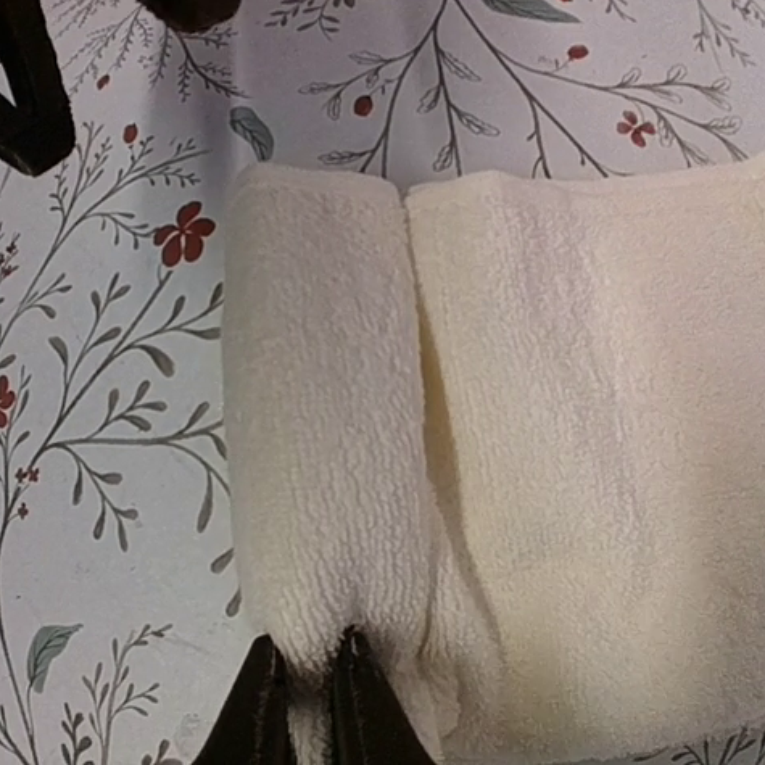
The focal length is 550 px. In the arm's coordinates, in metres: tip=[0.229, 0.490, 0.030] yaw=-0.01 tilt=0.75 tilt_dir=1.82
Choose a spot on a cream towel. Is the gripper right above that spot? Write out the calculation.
Cream towel: at (603, 575)
Spot straight below the gripper: (310, 654)
Error right in the image ≈ 0.056 m
Error up in the image ≈ 0.012 m
Image right, in the arm's axes = (cos(yaw), sin(yaw)) = (cos(-0.01), sin(-0.01)) = (1.000, -0.010)
Image up, in the arm's axes = (-sin(yaw), cos(yaw)) = (0.010, 1.000)
Move = error right × image right + error up × image up = 0.056 × (1.000, -0.010) + 0.012 × (0.010, 1.000) = (0.056, 0.011) m
Target = tip + move = (0.229, 0.490) + (0.056, 0.011) = (0.285, 0.501) m
Distance to move = √(0.056² + 0.011²) = 0.057 m
Lined up (within 0.02 m)? 0.057 ≥ 0.02, so no
